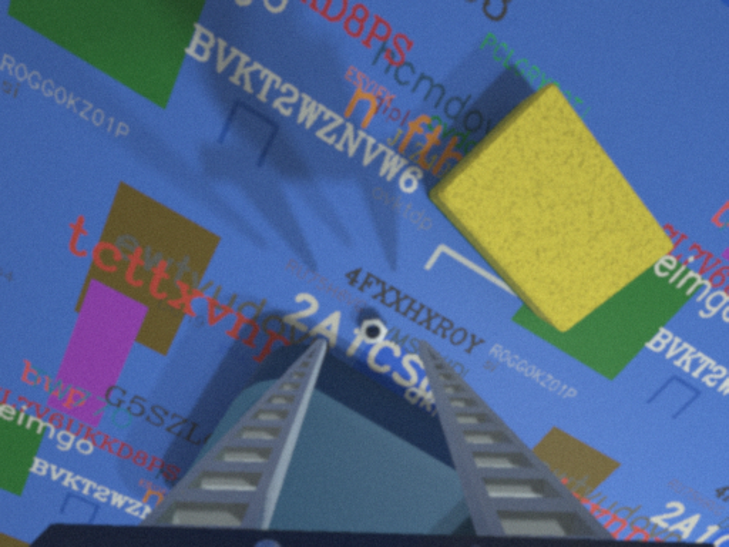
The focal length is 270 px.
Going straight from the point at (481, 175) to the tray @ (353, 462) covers 0.215 m.
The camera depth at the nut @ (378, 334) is 0.179 m.
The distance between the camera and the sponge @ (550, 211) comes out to 0.134 m.
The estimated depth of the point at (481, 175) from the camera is 0.130 m.
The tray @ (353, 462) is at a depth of 0.206 m.
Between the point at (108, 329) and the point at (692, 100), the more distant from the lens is the point at (108, 329).
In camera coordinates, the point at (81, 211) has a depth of 0.167 m.
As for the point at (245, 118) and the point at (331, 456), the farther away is the point at (331, 456).
